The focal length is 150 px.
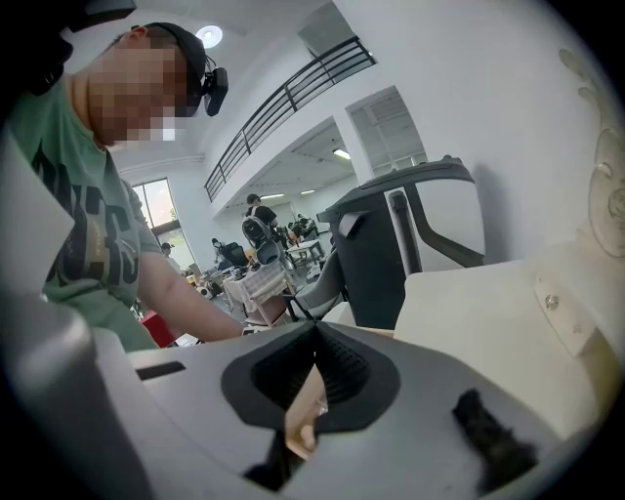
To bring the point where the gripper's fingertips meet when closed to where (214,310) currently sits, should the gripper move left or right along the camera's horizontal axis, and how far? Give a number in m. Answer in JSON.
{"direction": "left", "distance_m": 0.256}

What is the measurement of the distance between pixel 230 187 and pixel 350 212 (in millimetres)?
4504

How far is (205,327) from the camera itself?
0.952 feet

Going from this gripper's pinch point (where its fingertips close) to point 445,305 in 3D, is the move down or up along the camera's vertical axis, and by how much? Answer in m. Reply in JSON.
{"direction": "down", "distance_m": 0.067}

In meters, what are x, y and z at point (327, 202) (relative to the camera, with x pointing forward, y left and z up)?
(5.103, -0.373, 1.657)

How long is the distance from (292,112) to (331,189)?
9.920ft

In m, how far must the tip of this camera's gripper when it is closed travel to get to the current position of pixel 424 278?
0.379

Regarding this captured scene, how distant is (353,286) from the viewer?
716 mm

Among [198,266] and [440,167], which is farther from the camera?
[198,266]

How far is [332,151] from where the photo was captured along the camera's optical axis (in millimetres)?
3506

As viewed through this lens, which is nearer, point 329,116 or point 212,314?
point 212,314

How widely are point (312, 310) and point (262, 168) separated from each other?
3.294 m

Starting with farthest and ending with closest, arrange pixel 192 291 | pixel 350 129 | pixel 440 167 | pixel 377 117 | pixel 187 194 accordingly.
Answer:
pixel 187 194 > pixel 377 117 > pixel 350 129 > pixel 440 167 > pixel 192 291

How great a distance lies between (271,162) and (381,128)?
2.493m

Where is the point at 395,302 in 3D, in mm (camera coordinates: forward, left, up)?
(589, -342, -232)

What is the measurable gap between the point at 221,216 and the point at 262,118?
356.8cm

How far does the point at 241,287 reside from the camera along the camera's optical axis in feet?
4.655

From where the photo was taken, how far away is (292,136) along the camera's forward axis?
2.286 meters

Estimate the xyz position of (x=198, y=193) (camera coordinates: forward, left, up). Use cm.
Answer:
(415.7, 409.0, 192.4)

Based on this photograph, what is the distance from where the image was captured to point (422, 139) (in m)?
1.286

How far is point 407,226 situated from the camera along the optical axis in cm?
46.9

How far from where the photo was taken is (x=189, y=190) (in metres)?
3.915

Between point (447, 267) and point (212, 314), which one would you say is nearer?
point (212, 314)

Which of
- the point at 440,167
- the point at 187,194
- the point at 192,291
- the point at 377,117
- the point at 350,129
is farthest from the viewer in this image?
the point at 187,194

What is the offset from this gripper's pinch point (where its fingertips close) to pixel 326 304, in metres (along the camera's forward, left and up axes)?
(0.727, -0.063, -0.266)

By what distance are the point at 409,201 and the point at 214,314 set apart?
0.666 metres

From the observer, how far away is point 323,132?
2.498 m
